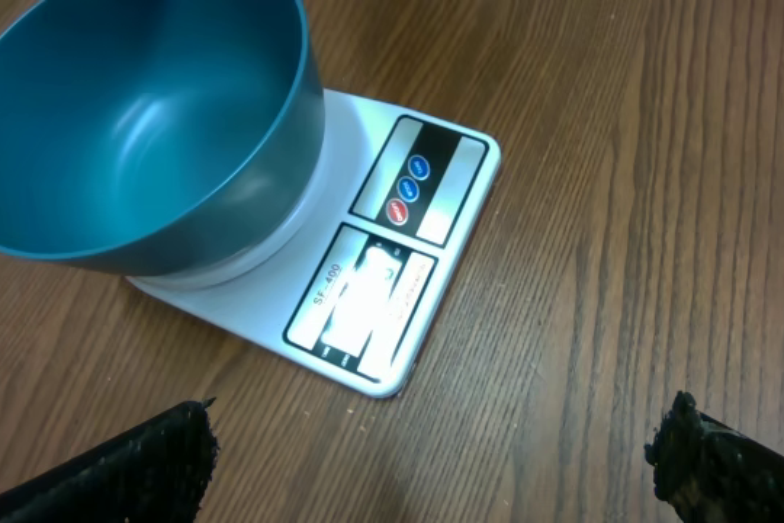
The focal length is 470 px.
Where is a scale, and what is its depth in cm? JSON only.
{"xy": [328, 292], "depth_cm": 23.6}
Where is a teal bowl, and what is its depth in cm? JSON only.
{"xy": [150, 96], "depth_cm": 27.3}
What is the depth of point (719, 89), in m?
0.271
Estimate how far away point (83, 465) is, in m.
0.066
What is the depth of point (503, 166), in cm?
27.3
